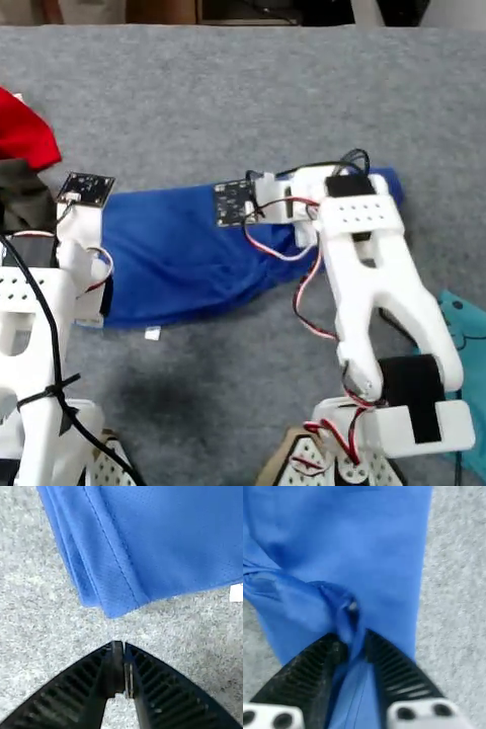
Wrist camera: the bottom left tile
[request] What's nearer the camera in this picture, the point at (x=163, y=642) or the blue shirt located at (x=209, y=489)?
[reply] The closer one is the blue shirt located at (x=209, y=489).
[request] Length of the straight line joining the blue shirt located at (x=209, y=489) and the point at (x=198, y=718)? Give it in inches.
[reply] Around 4.0 in.
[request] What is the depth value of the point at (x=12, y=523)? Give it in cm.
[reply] Approximately 16.4 cm.
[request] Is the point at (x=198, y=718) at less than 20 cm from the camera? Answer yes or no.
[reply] Yes
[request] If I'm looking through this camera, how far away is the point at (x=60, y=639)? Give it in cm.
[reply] Roughly 18.8 cm from the viewpoint.
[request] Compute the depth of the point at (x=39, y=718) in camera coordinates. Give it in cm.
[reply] 9.2 cm, roughly.
